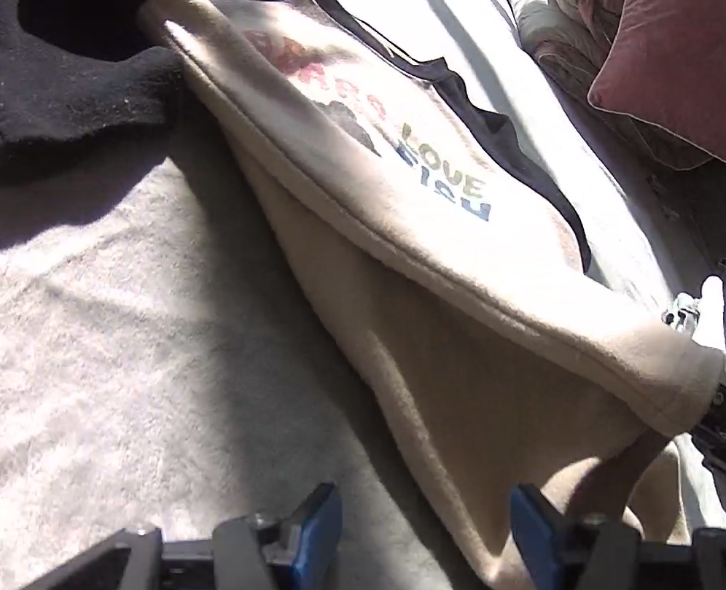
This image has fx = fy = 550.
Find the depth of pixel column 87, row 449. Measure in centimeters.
12
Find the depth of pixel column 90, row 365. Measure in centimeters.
14
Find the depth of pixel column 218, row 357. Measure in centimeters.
17
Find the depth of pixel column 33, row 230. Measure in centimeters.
15
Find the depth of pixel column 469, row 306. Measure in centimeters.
17
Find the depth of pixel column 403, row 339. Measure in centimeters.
18
